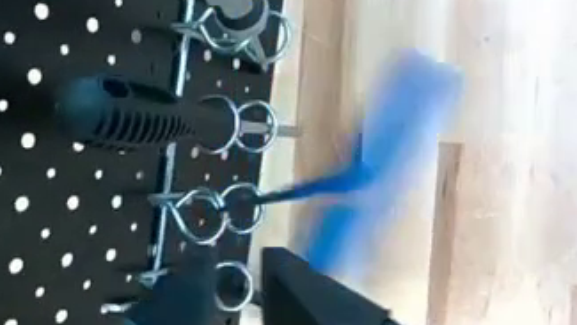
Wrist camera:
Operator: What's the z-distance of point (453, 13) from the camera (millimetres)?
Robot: About 324 millimetres
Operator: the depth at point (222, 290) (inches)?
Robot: About 13.1 inches
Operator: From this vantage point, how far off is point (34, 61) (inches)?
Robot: About 7.9 inches
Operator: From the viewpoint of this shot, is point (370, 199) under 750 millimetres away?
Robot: Yep
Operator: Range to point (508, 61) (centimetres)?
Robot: About 31.1 centimetres
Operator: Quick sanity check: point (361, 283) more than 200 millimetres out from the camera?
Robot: Yep
